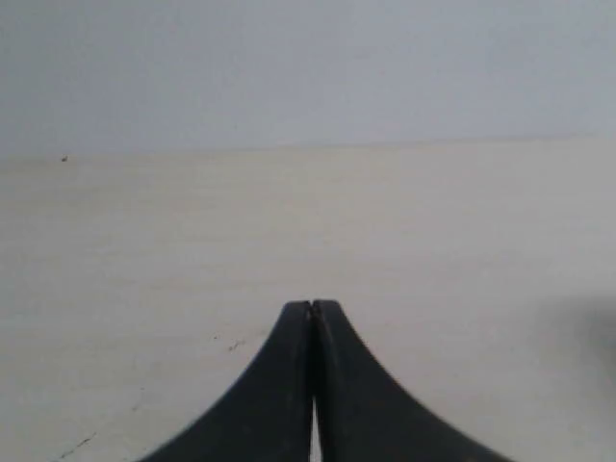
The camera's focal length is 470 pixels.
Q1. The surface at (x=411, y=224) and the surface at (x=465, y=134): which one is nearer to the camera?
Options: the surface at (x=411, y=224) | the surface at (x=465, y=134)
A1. the surface at (x=411, y=224)

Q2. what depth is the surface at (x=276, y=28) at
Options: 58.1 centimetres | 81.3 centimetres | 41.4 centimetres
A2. 58.1 centimetres

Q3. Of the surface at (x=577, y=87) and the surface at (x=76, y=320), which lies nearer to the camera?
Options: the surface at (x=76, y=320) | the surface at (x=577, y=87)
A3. the surface at (x=76, y=320)

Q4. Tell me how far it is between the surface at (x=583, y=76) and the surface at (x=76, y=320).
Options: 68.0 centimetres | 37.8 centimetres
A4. 68.0 centimetres

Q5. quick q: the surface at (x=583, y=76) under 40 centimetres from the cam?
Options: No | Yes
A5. No

